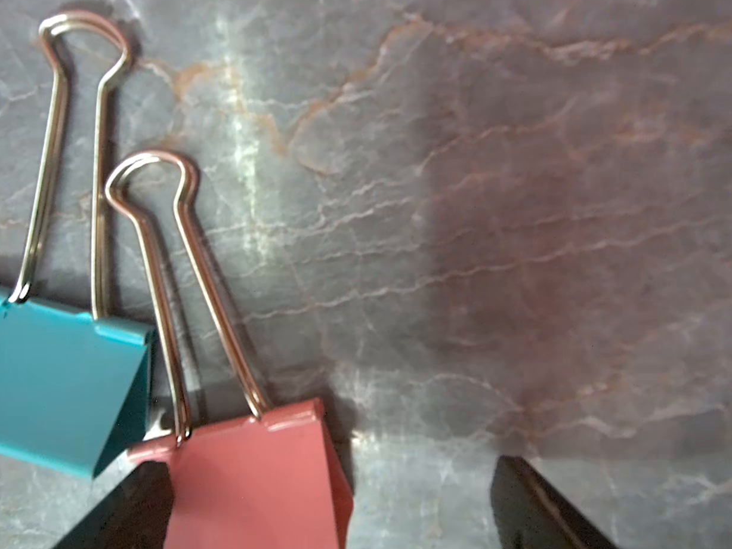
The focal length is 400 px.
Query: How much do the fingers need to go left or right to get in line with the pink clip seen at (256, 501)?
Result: 1.7 cm left.
